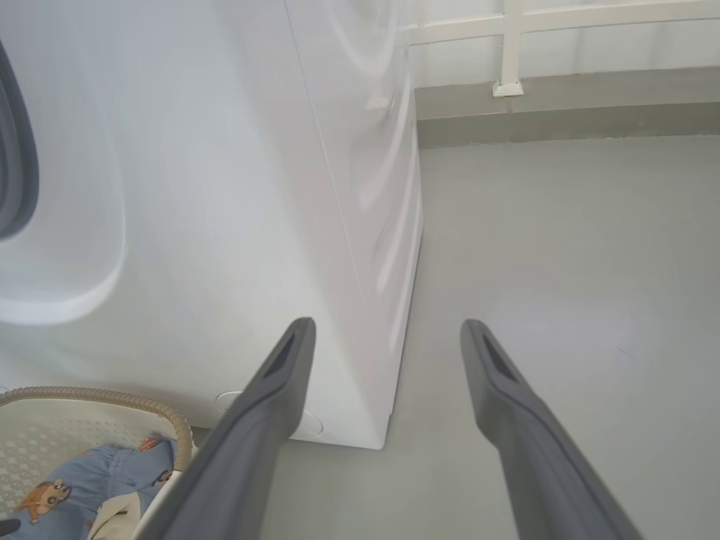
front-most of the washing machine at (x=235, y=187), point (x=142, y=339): The washing machine at (x=235, y=187).
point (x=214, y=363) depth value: 31cm.
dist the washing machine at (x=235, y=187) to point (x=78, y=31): 8cm.
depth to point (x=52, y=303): 33cm.
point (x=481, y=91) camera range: 101cm.
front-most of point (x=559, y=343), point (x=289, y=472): Point (x=289, y=472).
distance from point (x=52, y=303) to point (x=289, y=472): 29cm.
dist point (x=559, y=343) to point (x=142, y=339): 47cm.
